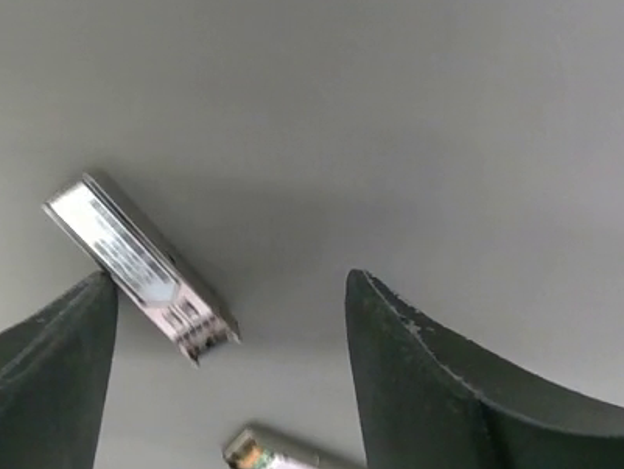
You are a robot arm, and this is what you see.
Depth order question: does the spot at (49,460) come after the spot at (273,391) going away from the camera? no
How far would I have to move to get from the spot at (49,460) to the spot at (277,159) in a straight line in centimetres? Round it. about 8 centimetres
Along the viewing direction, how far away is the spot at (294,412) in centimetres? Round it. about 18 centimetres
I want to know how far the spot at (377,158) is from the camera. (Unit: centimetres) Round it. about 15 centimetres
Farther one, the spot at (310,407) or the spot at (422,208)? the spot at (310,407)
